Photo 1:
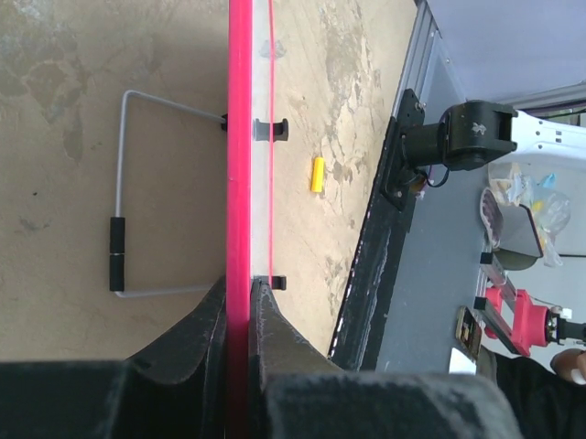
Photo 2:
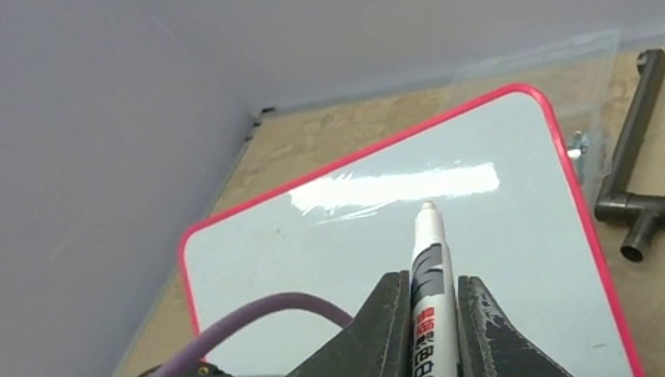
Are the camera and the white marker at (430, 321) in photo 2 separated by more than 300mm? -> No.
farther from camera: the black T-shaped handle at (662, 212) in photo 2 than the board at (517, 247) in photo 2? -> Yes.
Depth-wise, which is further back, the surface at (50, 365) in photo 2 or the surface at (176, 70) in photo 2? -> In terms of distance to the camera, between the surface at (50, 365) in photo 2 and the surface at (176, 70) in photo 2 the larger belongs to the surface at (176, 70) in photo 2.
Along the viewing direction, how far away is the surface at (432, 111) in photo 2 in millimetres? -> The range from the camera to the surface at (432, 111) in photo 2 is 780mm.
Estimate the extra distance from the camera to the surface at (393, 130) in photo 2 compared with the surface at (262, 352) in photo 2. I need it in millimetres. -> Relative to the surface at (262, 352) in photo 2, the surface at (393, 130) in photo 2 is further back by 275mm.
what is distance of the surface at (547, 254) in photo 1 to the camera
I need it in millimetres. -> The surface at (547, 254) in photo 1 is at a depth of 1487mm.
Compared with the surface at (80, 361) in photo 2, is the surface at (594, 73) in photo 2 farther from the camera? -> No.
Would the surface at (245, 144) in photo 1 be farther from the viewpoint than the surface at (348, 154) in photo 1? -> No.
